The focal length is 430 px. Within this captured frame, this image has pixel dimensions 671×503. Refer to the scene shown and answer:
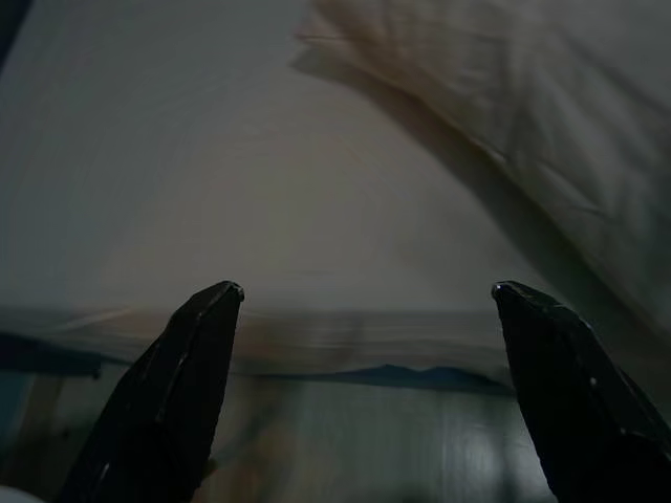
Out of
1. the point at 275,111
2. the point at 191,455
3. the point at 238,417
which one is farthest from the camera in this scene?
the point at 238,417

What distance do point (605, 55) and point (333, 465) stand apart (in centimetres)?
72.6

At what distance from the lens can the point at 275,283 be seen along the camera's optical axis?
0.369 metres

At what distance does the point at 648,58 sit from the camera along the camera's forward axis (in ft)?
0.696

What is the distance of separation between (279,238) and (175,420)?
31.4 cm

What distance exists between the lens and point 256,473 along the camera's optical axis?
78.5 centimetres

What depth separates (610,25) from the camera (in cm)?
22.0

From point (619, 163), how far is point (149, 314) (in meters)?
0.388

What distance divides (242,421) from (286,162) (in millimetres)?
601

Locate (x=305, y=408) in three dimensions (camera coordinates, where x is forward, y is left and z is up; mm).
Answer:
(795, 60, -300)

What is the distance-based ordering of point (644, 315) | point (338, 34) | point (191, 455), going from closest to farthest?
point (191, 455) < point (644, 315) < point (338, 34)

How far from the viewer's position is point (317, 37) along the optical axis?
1.235 feet

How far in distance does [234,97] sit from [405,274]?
0.277m

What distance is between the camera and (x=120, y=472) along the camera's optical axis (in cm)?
6.1

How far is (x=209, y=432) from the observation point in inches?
3.44

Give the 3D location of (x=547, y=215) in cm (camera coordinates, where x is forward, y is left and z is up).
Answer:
(26.5, -13.2, 2.1)

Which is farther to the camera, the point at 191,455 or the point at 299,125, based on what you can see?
the point at 299,125

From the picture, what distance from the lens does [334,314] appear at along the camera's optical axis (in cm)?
35.1

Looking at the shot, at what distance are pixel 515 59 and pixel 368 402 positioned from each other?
64.6cm

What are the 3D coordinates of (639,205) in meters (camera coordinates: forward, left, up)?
(0.216, -0.154, 0.022)

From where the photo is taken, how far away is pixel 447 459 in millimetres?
683

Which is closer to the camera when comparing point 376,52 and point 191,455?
point 191,455

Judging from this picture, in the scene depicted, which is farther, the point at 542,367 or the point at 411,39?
the point at 411,39
